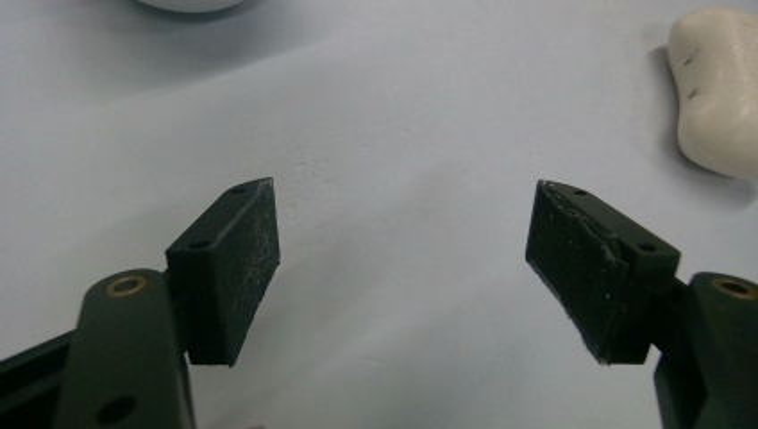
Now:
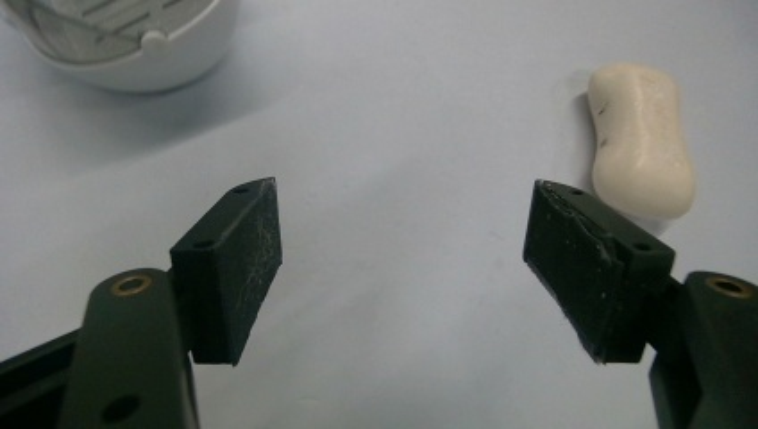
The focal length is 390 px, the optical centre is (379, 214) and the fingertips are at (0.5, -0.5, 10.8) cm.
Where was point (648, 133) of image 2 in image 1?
[751, 79]
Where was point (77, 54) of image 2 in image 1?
out of view
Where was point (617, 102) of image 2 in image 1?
[710, 49]
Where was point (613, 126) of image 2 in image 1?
[705, 74]
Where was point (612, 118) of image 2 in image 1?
[703, 67]
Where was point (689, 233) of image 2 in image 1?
out of view
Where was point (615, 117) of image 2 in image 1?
[708, 64]
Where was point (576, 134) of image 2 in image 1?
[654, 89]
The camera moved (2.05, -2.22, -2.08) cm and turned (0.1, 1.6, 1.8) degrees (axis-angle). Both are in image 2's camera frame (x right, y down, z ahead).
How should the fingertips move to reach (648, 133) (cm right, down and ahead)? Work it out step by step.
Match in image 1: (751, 79)
Lens distortion: small
With the camera's turn undone = (751, 79) rotated by (-0.1, -1.6, -1.8) degrees = (726, 72)
Parallax in x = 726 - 648 = 78 px
Pixels from centre = 726 - 379 = 347 px
Depth = (focal length · move right - pixels from centre · move ahead) / parallax = (390 · 2.05 - 347 · (-2.08)) / 78 = (799.5 - (-721.76)) / 78 = 1521.26 / 78 = 19.5 cm
Right of the camera ≈ 13.6 cm
Down from the camera ≈ -4.1 cm
Offset = (right, down, depth) - fingertips = (13.6, -4.1, 19.5) - (0.5, -0.5, 10.8) = (13.1, -3.6, 8.7) cm
Between the fingers? no
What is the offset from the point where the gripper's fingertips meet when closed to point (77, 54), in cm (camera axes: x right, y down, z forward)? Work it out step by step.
Match in image 1: out of view, so can't triangulate
Depth by eye ≈ 14.2 cm
Right of the camera = (x - centre x) · depth / focal length = (77 - 379) · 14.2 / 390 = -11.0 cm
Down from the camera = (y - centre y) · depth / focal length = (54 - 214) · 14.2 / 390 = -5.8 cm
Offset = (right, down, depth) - fingertips = (-11.0, -5.8, 14.2) - (0.5, -0.5, 10.8) = (-11.5, -5.3, 3.4) cm
Between the fingers? no
